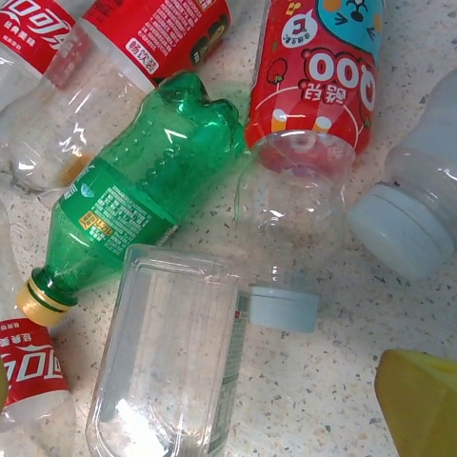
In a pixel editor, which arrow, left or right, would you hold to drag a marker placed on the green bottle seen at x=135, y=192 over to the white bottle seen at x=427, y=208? right
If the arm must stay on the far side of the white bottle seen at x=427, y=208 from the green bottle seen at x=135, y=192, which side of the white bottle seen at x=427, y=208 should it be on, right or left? right
